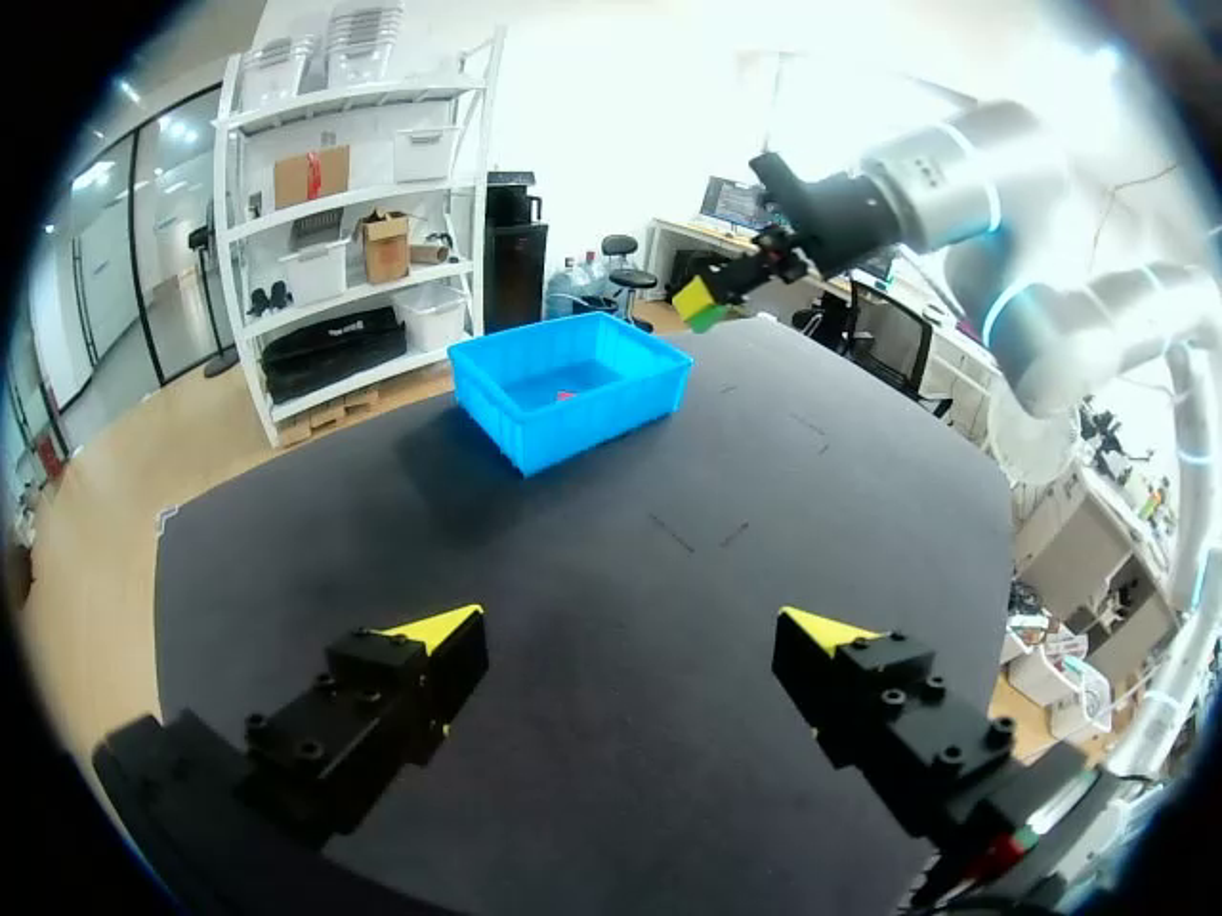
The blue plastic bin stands 7 cm high.
